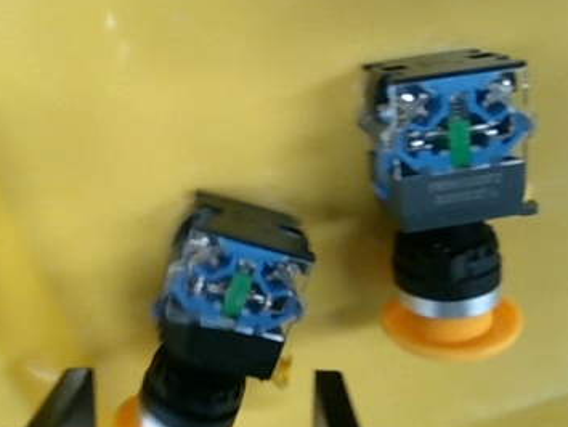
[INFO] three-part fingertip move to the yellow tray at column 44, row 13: 4.1 cm left, 10.1 cm up and 0.5 cm forward
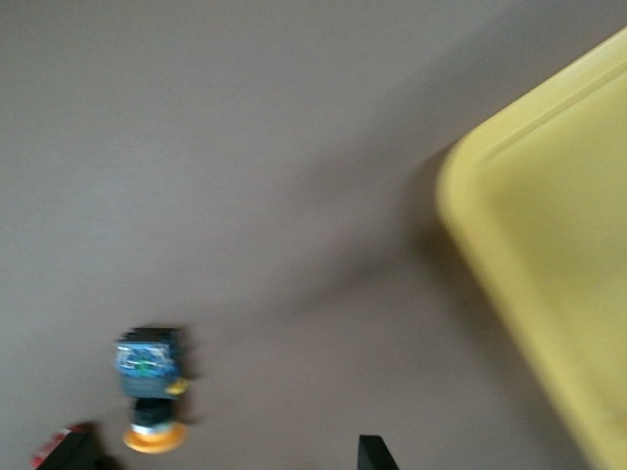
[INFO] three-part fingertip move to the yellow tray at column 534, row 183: 17.4 cm right, 10.5 cm up and 11.0 cm forward
